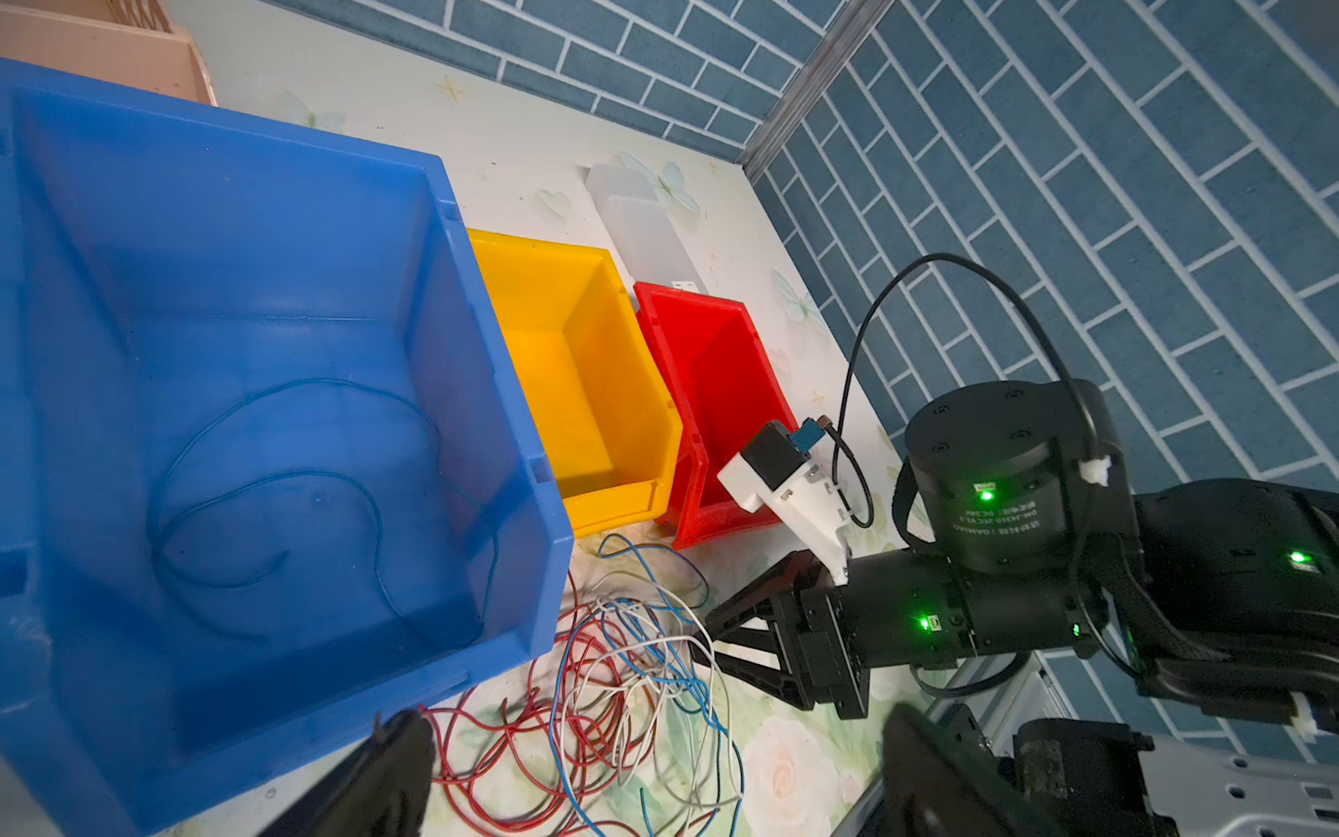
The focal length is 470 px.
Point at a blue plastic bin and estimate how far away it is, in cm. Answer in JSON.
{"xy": [230, 257], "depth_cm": 22.9}
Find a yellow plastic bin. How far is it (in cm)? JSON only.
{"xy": [602, 405], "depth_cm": 35.5}
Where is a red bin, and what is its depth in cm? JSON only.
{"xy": [699, 333], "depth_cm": 41.3}
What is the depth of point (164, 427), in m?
0.224
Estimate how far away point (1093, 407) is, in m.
0.178
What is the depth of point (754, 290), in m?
0.591
